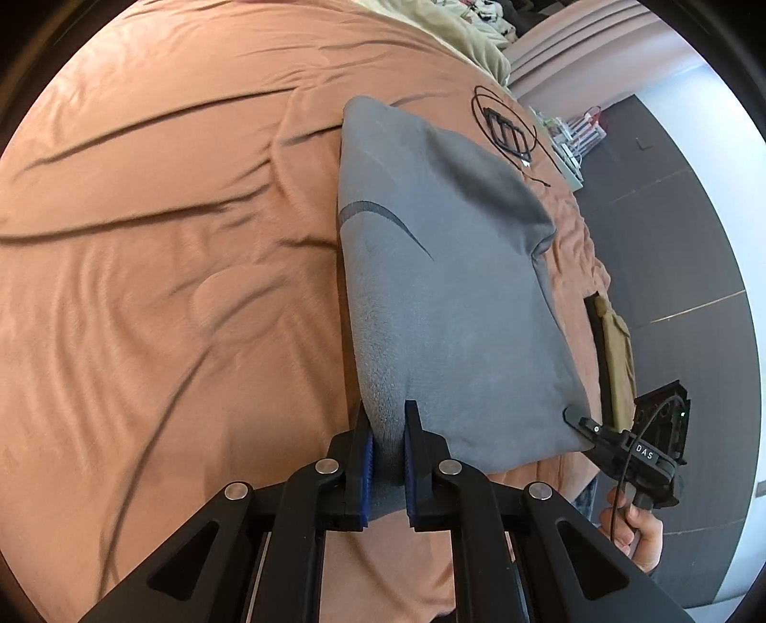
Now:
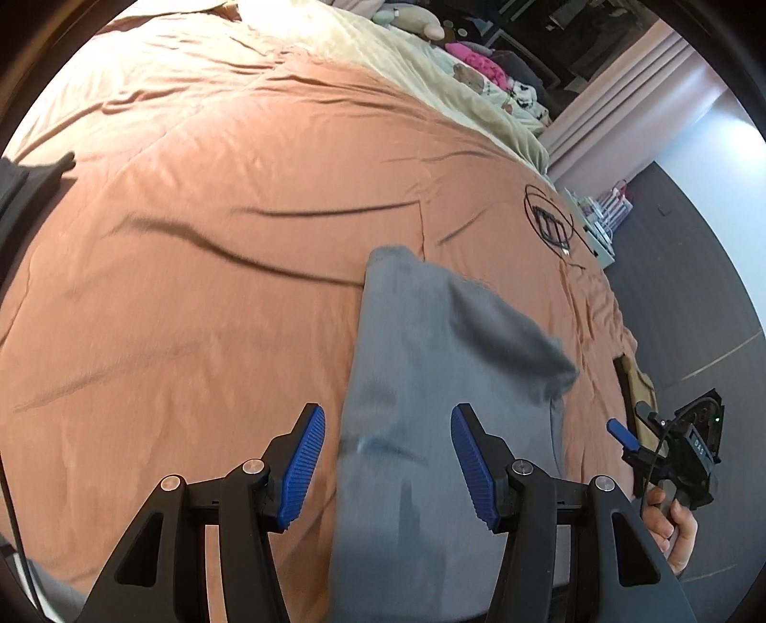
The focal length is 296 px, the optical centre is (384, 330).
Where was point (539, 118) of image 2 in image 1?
[504, 34]
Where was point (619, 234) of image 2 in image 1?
[590, 160]
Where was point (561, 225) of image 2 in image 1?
[521, 133]
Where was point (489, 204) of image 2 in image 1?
[416, 96]
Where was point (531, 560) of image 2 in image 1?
on the gripper
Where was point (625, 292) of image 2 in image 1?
[594, 220]
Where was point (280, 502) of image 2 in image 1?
on the gripper
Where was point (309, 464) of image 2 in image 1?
on the gripper
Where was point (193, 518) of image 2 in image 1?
on the gripper
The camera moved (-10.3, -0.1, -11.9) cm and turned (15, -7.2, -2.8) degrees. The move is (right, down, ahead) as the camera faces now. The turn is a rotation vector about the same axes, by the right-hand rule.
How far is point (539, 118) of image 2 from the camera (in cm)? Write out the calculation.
In image 1: (504, 34)
Lens distortion: too large to triangulate
Depth by eye ≈ 126.8 cm
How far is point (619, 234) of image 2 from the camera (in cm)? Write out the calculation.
In image 1: (590, 160)
Lens distortion: too large to triangulate
Depth by eye ≈ 139.4 cm
